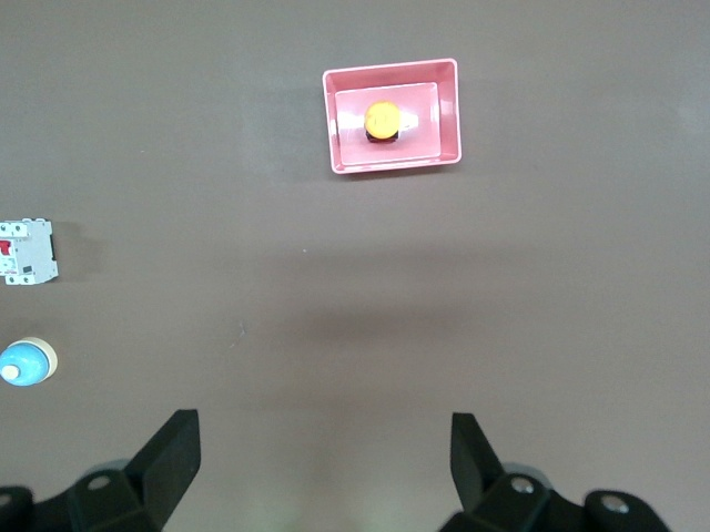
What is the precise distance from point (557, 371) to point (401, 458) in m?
0.255

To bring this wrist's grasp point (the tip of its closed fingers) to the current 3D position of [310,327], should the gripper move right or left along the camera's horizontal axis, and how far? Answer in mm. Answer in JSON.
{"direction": "left", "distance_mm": 54}

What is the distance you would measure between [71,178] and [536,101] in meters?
0.595

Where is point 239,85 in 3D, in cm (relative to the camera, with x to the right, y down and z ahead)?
(-14.6, -22.3, 52.4)

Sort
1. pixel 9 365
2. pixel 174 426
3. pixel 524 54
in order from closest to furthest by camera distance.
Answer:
pixel 174 426, pixel 524 54, pixel 9 365

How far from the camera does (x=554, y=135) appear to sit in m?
0.536

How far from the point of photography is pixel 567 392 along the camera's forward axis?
23.80 inches

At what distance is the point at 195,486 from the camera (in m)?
0.632

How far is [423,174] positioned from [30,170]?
50.0 centimetres

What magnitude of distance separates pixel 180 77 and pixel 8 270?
306mm

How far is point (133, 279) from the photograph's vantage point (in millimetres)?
570

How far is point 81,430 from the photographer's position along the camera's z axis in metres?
0.613

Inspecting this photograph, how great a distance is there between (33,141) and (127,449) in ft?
1.439

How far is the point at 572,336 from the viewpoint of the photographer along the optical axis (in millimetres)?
588

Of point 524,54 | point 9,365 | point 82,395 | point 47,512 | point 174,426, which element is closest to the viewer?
point 47,512

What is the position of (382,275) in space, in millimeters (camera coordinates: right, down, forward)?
(32, 10, 570)

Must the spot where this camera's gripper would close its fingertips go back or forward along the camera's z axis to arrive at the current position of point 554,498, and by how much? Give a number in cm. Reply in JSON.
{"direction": "back", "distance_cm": 6.0}

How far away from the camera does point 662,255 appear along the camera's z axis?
0.567 meters

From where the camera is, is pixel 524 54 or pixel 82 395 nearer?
pixel 524 54

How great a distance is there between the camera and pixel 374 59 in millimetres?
519

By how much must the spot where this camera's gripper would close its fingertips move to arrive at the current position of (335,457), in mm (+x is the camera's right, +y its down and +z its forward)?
(-22, 216, 459)

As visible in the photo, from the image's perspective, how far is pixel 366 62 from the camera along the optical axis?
0.519 metres

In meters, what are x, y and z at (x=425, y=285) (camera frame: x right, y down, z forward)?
(0.090, 0.024, 0.573)

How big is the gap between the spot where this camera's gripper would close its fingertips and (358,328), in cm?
42.2

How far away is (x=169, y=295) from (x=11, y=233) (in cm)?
19.0

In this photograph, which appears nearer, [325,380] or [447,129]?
[447,129]
